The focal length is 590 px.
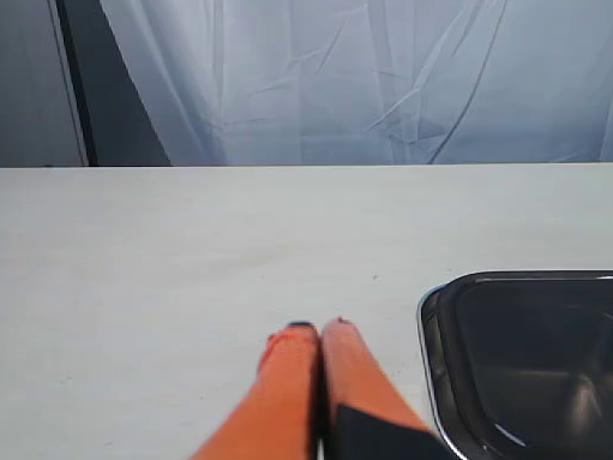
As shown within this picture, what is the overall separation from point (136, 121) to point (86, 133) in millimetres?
96

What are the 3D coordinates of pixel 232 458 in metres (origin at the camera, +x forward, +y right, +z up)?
(0.072, -0.009, -0.027)

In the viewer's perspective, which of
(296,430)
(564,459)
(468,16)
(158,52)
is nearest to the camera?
(296,430)

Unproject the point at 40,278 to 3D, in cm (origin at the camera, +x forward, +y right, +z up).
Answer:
(49.4, -21.9, -3.9)

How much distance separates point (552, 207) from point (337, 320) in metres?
0.29

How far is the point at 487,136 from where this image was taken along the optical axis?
2.551ft

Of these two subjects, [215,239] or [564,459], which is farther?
[215,239]

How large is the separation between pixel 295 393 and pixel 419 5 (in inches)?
27.23

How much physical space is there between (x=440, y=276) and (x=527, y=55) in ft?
1.24

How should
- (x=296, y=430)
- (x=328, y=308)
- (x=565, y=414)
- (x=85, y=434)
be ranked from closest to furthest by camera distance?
1. (x=296, y=430)
2. (x=565, y=414)
3. (x=85, y=434)
4. (x=328, y=308)

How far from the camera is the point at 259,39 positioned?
0.71m

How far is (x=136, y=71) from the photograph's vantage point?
780 mm

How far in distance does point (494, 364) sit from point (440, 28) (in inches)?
20.18

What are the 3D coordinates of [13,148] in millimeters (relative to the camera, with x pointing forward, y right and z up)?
(1080, -530, 148)

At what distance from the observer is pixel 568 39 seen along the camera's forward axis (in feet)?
2.34

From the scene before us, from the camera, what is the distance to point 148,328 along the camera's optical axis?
1.439 ft

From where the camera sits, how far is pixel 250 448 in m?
0.07

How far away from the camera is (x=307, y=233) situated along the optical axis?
0.56 meters

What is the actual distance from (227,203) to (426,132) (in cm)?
30.8

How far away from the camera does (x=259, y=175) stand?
67.1 cm

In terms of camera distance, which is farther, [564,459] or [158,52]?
[158,52]

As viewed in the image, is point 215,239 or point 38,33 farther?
point 38,33

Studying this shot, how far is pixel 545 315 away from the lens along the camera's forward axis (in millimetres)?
362
